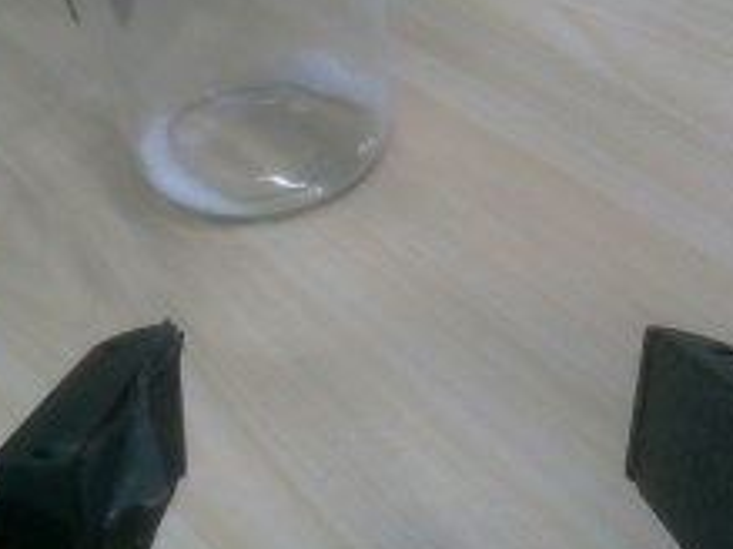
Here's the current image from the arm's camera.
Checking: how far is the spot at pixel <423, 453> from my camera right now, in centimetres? 15.6 cm
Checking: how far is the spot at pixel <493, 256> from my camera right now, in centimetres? 19.4 cm
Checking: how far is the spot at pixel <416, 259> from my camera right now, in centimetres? 19.5 cm
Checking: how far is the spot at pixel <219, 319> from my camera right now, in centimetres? 18.5 cm
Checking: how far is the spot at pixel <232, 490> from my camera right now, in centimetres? 15.3 cm
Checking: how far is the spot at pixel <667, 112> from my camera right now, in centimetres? 23.0 cm
